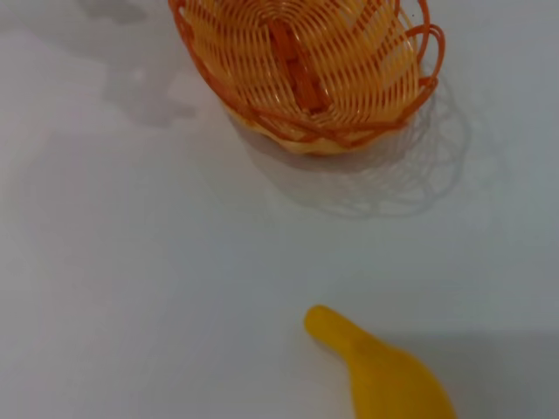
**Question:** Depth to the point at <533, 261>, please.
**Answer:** 24.0 centimetres

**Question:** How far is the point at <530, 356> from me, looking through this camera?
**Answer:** 21.7 centimetres

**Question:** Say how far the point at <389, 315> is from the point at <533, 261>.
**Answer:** 7.2 centimetres

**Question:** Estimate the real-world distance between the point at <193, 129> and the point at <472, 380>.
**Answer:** 18.1 centimetres

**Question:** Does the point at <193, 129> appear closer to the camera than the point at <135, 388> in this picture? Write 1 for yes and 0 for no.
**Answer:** 0

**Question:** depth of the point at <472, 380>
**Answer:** 21.2 centimetres

